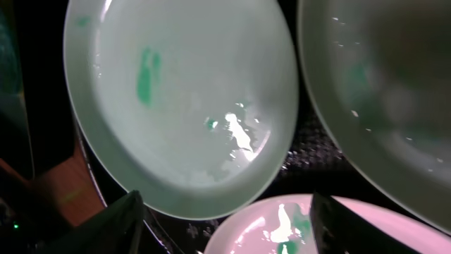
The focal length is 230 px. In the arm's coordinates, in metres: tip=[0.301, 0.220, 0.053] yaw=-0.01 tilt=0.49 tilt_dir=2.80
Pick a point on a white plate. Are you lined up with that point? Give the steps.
White plate: at (282, 229)
Where the gripper would land: (261, 163)
Error right in the picture: about 0.014 m
Error up in the picture: about -0.049 m
Picture right, in the arm's axes = (cos(yaw), sin(yaw)) = (cos(-0.01), sin(-0.01)) = (1.000, -0.010)
Picture up, in the arm's axes = (-sin(yaw), cos(yaw)) = (0.010, 1.000)
Move = error right * picture right + error up * picture up = 0.014 * (1.000, -0.010) + (-0.049) * (0.010, 1.000) = (0.014, -0.049) m
Goal = tip + move = (0.301, 0.220) + (0.014, -0.049) = (0.315, 0.171) m
Distance to move = sqrt(0.014^2 + (-0.049)^2) = 0.051 m
Lined up (within 0.02 m)? 0.051 >= 0.02, so no
